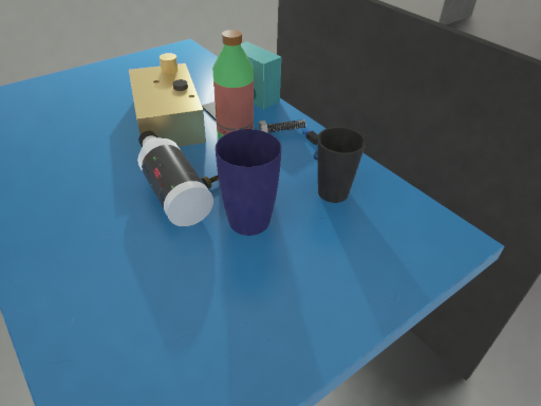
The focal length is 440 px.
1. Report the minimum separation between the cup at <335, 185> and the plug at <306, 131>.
~10.1 centimetres
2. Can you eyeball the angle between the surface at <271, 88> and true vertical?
~0°
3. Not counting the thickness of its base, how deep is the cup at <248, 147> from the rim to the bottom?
~12.0 centimetres
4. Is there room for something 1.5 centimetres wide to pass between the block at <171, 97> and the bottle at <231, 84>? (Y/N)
Y
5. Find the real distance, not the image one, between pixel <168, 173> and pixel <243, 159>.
~10.4 centimetres
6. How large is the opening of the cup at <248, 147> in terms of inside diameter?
~7.9 centimetres
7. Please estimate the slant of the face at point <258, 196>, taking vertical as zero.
~4°
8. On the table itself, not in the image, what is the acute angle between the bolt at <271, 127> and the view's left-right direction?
~16°
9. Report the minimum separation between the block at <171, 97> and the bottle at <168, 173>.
~1.0 centimetres
